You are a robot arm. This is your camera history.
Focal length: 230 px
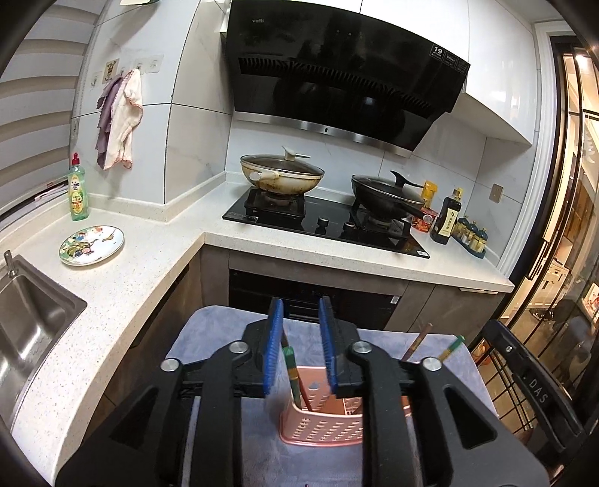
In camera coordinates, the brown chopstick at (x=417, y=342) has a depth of 24 centimetres.
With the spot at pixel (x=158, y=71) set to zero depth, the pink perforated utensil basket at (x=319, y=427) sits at -21 centimetres.
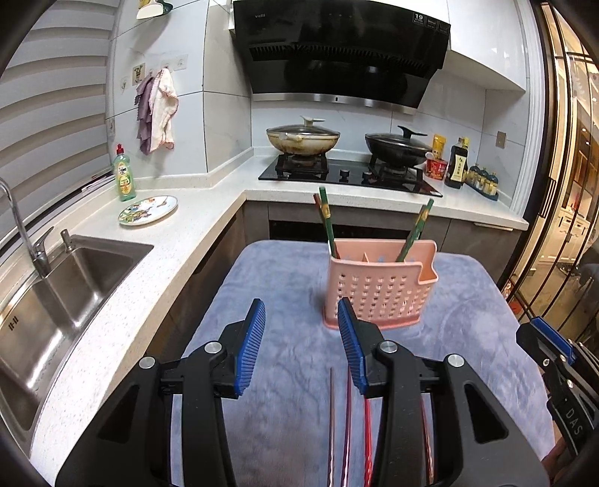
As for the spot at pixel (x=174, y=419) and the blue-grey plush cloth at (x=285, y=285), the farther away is the blue-grey plush cloth at (x=285, y=285).
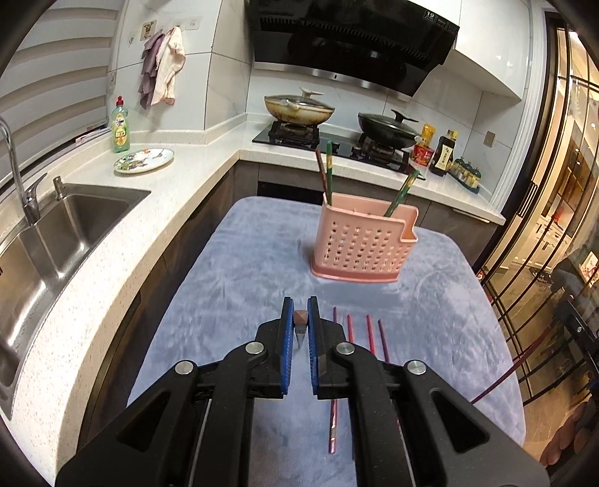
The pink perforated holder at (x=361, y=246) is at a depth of 39 centimetres.
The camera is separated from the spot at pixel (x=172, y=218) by 39 centimetres.
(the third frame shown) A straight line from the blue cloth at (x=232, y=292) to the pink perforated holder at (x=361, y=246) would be 23 centimetres long.
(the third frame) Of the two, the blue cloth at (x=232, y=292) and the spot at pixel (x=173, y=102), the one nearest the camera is the blue cloth at (x=232, y=292).
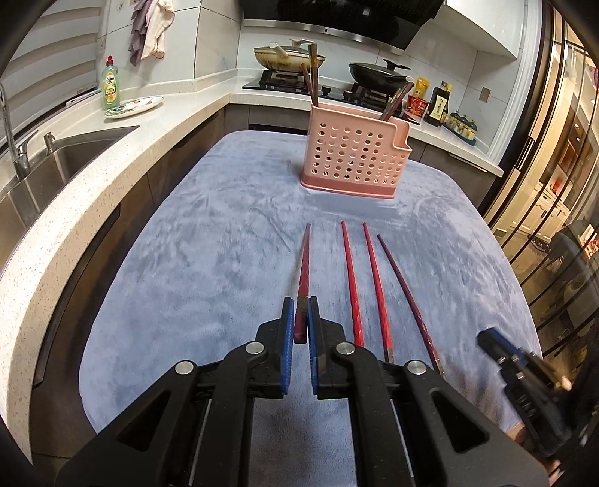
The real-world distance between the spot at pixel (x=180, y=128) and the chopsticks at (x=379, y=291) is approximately 50 centimetres.
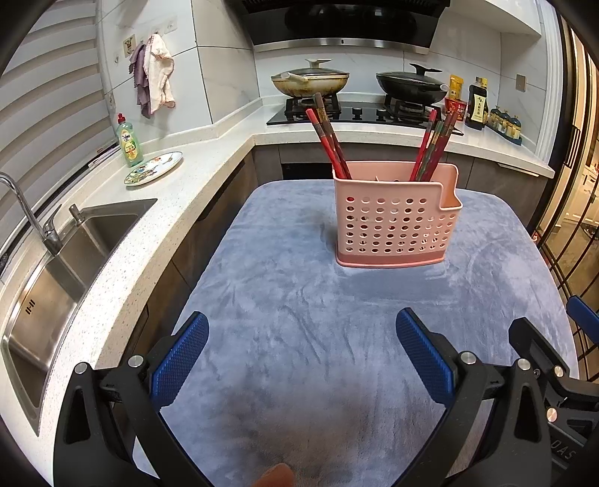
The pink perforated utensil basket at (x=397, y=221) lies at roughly 28 centimetres from the camera.
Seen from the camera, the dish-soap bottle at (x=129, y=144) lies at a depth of 63 centimetres.
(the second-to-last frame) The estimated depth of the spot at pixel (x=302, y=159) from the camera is 48 centimetres.
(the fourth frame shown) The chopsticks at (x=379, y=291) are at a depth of 26 centimetres.
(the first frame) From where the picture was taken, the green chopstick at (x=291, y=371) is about 15 centimetres away.
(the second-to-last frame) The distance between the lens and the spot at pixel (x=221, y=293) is 24 centimetres.
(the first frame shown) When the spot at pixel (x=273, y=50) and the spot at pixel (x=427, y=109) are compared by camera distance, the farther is the spot at pixel (x=427, y=109).
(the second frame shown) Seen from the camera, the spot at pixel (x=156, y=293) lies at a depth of 34 centimetres.
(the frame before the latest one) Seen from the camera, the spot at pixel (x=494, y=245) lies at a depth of 38 centimetres.
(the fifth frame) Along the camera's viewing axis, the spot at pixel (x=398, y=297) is 30 centimetres out.
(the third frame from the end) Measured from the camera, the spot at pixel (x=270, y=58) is 91 centimetres away.
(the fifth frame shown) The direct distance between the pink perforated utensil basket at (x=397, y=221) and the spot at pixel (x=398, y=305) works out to 11 centimetres.
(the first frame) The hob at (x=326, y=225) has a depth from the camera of 78 centimetres.
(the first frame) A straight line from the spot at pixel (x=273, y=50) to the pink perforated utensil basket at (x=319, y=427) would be 98 centimetres long.
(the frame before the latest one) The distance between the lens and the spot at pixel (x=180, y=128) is 41 centimetres.
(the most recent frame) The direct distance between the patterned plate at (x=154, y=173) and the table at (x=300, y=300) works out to 55 centimetres.
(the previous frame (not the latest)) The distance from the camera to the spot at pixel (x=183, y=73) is 59 centimetres.
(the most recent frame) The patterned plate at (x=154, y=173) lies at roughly 54 centimetres from the camera.
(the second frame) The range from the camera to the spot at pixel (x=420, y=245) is 35 centimetres.
